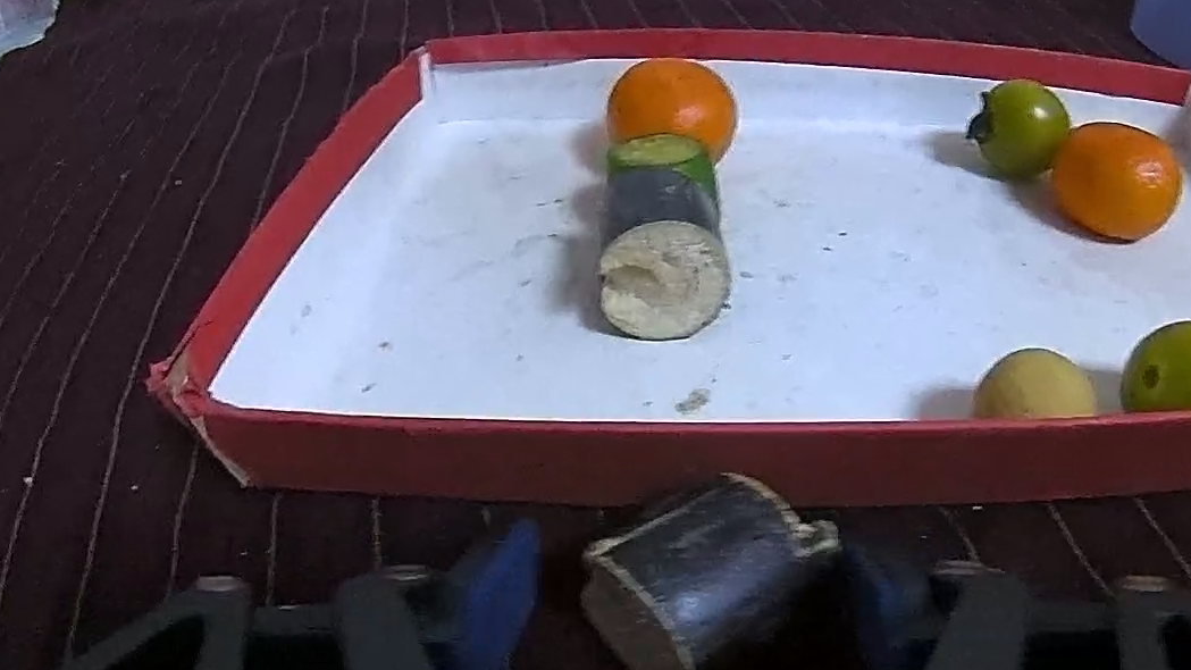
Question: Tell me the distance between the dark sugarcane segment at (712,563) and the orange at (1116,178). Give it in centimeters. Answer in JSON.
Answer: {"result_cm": 19.2}

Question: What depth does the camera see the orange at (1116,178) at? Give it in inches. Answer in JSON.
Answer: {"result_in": 9.5}

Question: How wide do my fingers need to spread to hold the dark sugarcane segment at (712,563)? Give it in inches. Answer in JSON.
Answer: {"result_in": 1.5}

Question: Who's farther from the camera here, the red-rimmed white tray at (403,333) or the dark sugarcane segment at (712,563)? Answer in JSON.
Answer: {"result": "red-rimmed white tray"}

